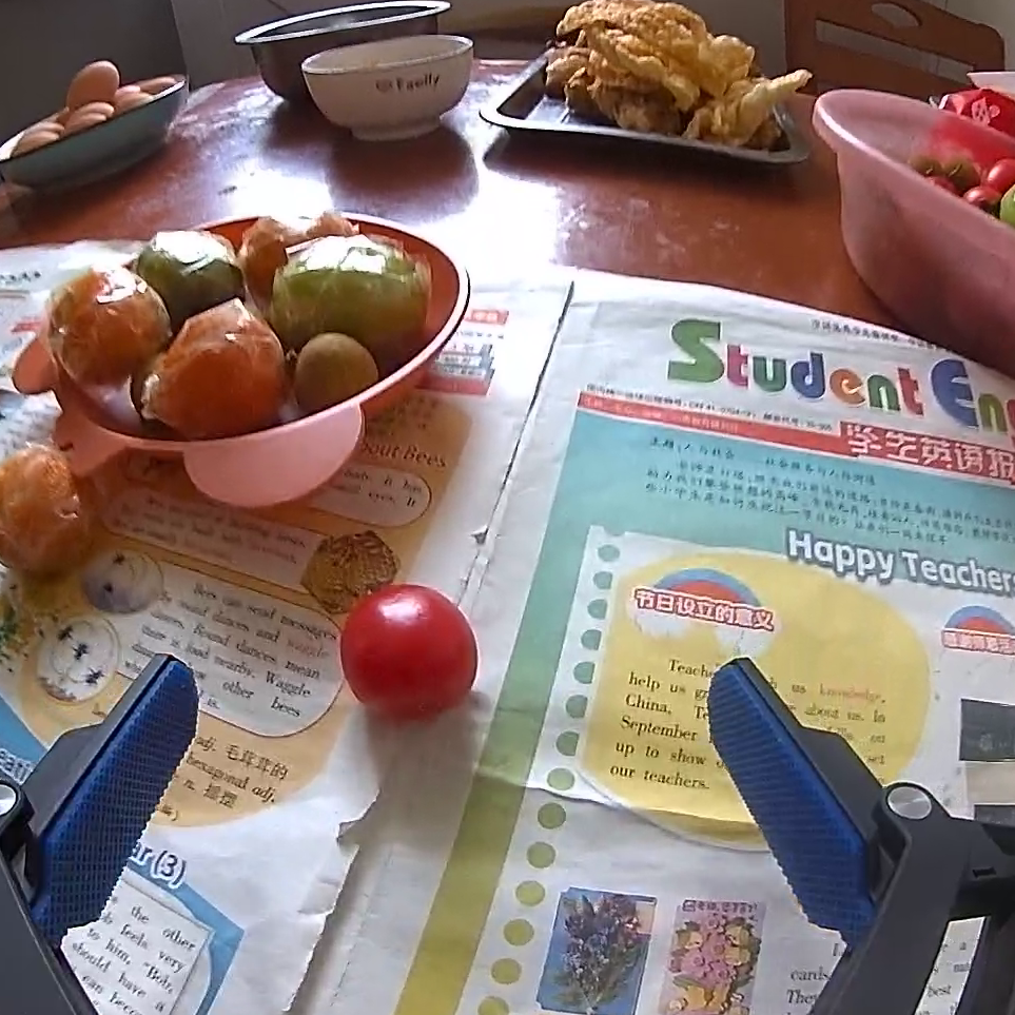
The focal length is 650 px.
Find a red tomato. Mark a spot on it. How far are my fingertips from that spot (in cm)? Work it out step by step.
Where the fingertips would meet: pixel (458, 667), depth ≈ 12.9 cm
Red tomato: pixel (409, 652), depth ≈ 12.1 cm
Forward = object depth − fingertip depth = 12.1 − 12.9 = -0.8 cm
Right of the fingertips ≈ -1.0 cm
Down from the fingertips ≈ -0.5 cm
Distance = √(forward² + right² + down²) = √((-0.8)² + (-1.0)² + (-0.5)²) = 1.4 cm
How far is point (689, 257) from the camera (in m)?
0.255
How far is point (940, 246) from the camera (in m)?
0.171
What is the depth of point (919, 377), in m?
0.180
